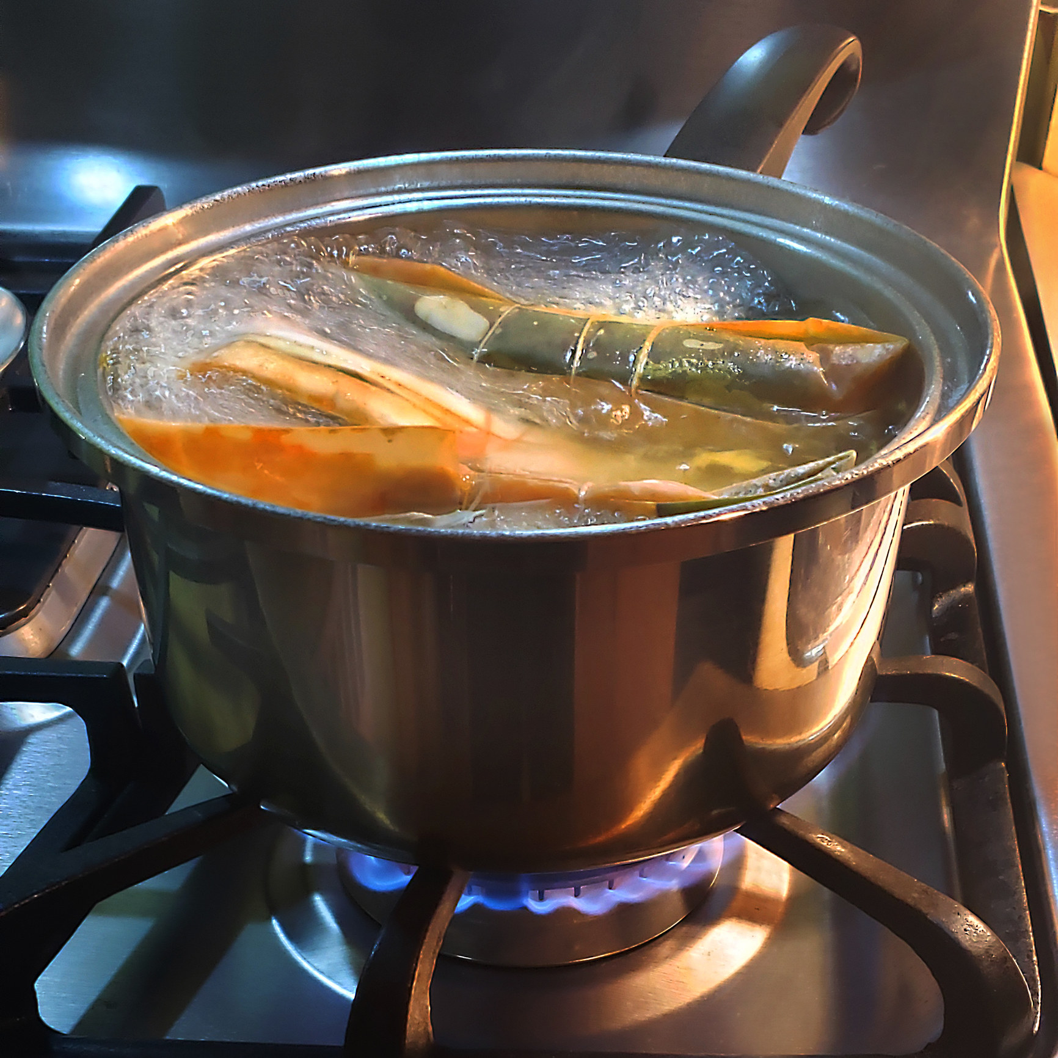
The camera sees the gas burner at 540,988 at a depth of 0.406m.
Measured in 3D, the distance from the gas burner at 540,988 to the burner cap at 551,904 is 0.021m.
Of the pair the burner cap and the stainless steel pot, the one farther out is the burner cap.
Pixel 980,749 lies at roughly 0.437m from the camera.
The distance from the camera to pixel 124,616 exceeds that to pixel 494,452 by 0.123m.
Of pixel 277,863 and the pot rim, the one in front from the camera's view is the pot rim.
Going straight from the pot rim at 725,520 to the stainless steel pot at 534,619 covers 0.045m.
